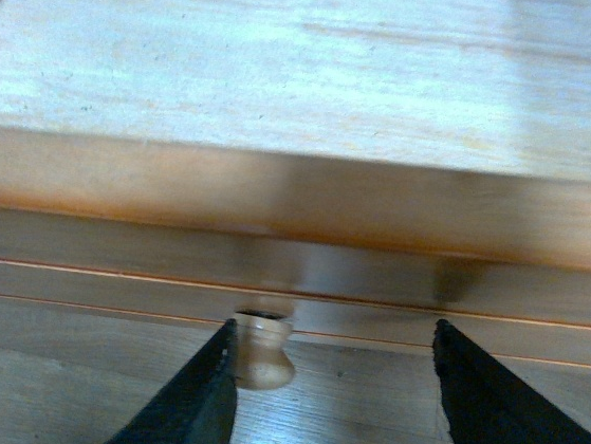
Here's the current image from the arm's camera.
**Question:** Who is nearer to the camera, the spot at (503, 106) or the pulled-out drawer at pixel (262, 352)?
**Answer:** The pulled-out drawer at pixel (262, 352)

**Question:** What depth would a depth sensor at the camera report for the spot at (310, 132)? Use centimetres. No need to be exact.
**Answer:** 19 cm

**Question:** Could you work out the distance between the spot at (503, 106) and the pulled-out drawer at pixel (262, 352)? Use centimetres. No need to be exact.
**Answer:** 17 cm

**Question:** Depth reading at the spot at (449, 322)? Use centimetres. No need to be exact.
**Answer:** 8 cm

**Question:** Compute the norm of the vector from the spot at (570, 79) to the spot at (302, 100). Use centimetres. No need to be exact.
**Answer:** 13 cm

